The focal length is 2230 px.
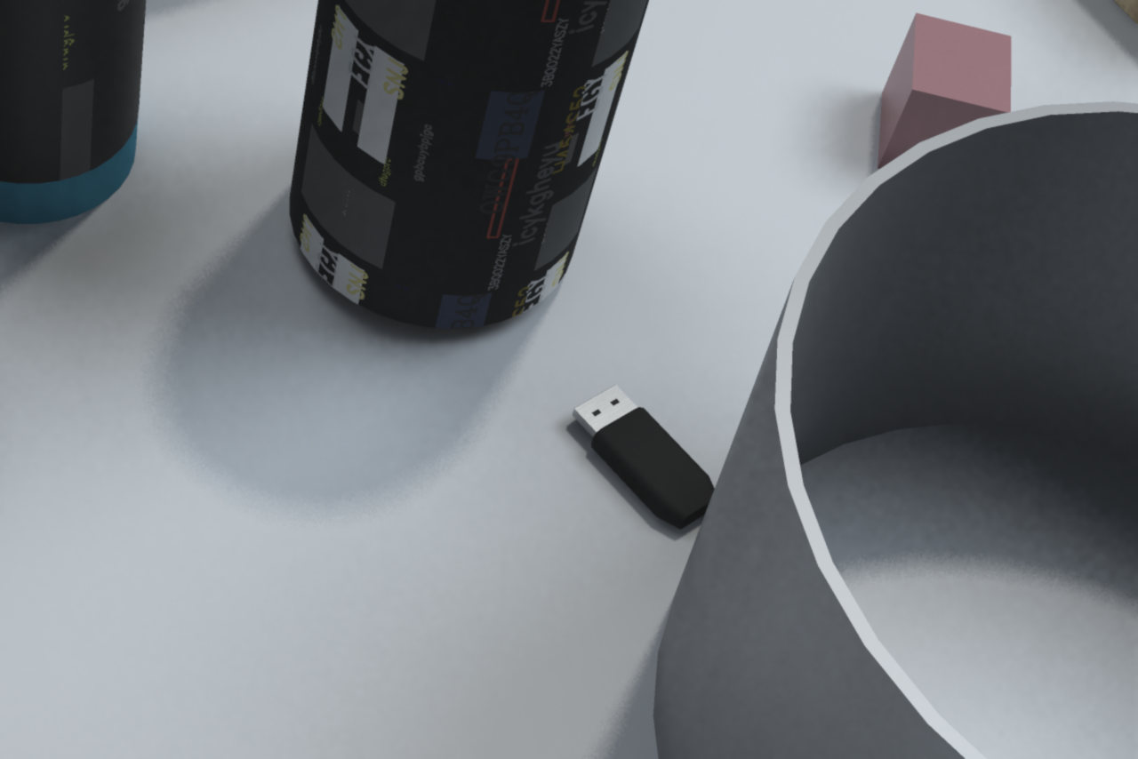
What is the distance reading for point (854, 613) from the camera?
392mm

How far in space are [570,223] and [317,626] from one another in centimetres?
11.9

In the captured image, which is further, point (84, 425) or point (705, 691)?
point (84, 425)

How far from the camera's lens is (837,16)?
0.669 metres

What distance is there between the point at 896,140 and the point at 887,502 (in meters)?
0.120

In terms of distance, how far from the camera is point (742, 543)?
43.6cm

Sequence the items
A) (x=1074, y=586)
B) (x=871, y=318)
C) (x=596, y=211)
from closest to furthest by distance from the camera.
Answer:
(x=871, y=318) → (x=1074, y=586) → (x=596, y=211)

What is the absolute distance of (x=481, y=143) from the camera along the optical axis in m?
0.505

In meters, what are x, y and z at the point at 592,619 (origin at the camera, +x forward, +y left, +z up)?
(0.519, -0.005, -0.056)

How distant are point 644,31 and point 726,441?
5.80 inches

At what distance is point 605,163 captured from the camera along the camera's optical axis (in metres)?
0.611

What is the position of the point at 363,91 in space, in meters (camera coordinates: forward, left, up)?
(0.506, 0.047, 0.065)

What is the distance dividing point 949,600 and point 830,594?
0.493 ft

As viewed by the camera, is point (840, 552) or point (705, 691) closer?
point (705, 691)

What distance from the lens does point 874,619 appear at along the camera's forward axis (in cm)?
52.9

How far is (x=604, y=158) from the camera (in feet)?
2.010

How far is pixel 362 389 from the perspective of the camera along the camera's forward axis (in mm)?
547

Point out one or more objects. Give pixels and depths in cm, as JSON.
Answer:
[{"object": "block", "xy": [942, 83], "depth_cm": 61.1}]
